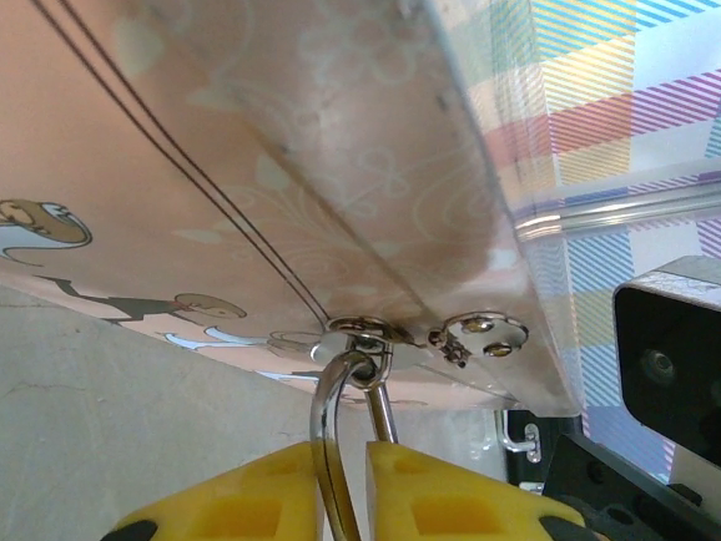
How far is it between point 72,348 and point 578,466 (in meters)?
0.142

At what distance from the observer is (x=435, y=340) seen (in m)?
0.099

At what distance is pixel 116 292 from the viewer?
0.281 ft

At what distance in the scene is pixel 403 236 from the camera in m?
0.062

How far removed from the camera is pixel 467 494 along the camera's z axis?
0.230ft

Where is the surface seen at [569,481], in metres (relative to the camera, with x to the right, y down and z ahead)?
(0.065, 0.065, 0.151)

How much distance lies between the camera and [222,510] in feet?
0.222

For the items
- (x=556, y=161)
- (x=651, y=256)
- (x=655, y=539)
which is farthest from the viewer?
(x=651, y=256)

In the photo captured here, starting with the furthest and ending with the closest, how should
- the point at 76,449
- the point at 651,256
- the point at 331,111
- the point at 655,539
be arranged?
the point at 651,256 → the point at 655,539 → the point at 76,449 → the point at 331,111

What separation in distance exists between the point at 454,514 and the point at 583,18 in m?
0.527

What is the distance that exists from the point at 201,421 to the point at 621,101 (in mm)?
616

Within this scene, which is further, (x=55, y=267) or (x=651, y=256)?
(x=651, y=256)

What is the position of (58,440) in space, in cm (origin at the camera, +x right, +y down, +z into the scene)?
(-5.7, 3.2, 8.8)

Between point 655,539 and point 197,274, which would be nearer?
point 197,274

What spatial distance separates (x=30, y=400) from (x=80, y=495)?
22 millimetres

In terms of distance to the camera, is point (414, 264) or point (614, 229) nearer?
point (414, 264)

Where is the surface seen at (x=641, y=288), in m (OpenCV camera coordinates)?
(0.067, 0.004, 0.119)

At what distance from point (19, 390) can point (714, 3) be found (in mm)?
600

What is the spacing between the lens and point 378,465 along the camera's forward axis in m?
0.078

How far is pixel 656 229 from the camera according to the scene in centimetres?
75.8

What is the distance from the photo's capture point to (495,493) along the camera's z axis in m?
0.069

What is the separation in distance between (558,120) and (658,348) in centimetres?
55.5

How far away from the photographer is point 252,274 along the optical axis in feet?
0.249
